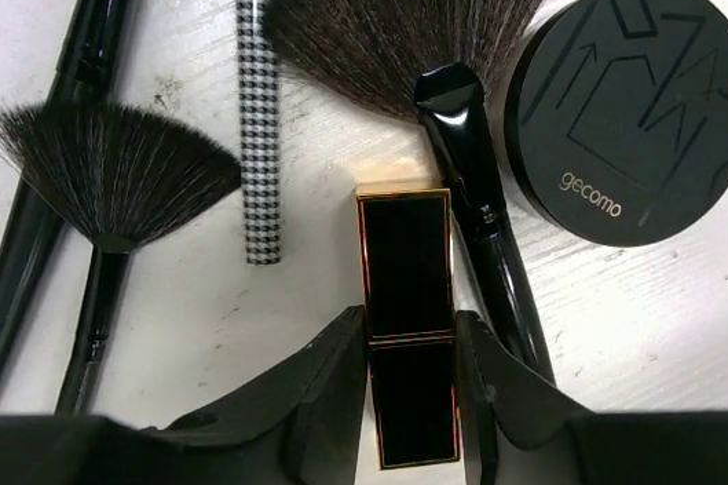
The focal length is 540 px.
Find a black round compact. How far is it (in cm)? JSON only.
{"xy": [629, 116], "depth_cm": 12.5}
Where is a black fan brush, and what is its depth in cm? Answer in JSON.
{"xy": [125, 172], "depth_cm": 12.6}
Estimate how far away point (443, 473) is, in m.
0.17
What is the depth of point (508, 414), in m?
0.08
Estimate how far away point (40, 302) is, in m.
0.14
